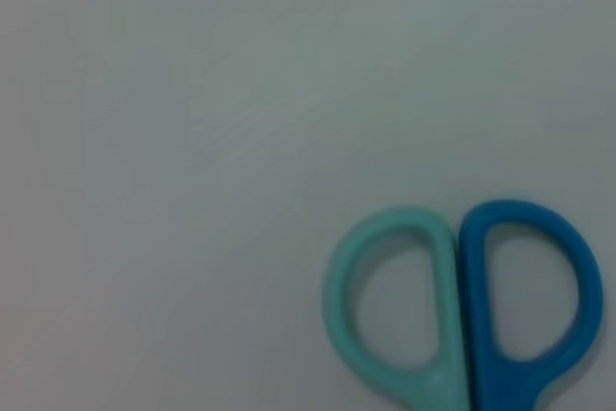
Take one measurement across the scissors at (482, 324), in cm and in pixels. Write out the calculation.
Actual size ≈ 5.3 cm
Endpoints: (325, 324), (600, 324)
Size in pixels = 600 - 325 = 275 px
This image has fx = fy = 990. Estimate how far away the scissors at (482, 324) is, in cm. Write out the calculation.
Depth = focal length · actual size / size in pixels = 990 · 5.3 / 275 = 19.1 cm
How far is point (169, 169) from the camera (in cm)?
20.3
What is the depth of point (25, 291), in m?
0.20
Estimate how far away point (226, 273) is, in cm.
20.0
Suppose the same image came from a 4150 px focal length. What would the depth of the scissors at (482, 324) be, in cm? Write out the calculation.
Depth = focal length · actual size / size in pixels = 4150 · 5.3 / 275 = 80.0 cm
